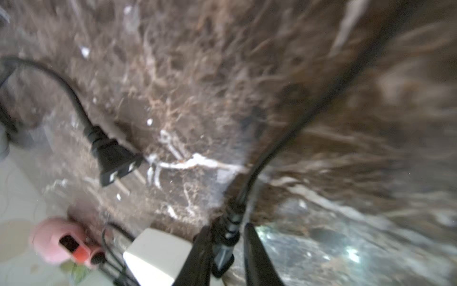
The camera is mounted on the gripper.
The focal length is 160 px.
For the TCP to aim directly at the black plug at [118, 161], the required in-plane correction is 7.4 cm left and 3.0 cm up.
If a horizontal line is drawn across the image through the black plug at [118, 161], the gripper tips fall below it.
